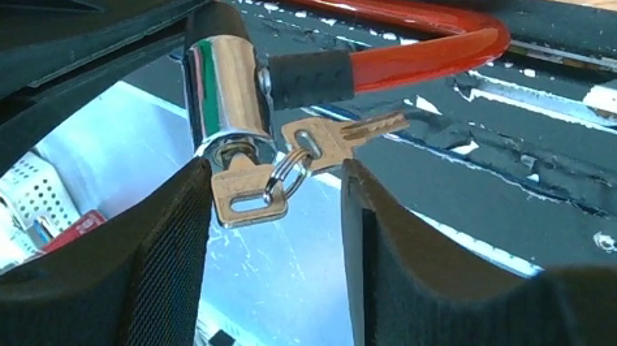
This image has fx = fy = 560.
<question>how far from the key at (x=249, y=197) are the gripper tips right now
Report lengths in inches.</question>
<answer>0.5 in</answer>
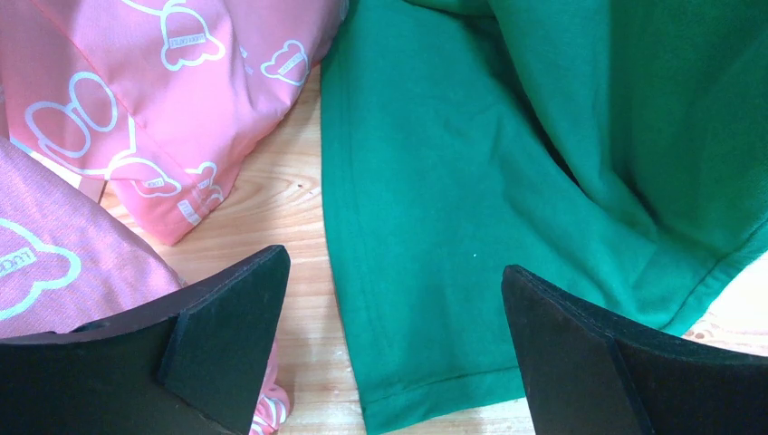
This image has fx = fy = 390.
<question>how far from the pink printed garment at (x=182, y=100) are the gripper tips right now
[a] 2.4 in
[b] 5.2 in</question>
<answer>[b] 5.2 in</answer>
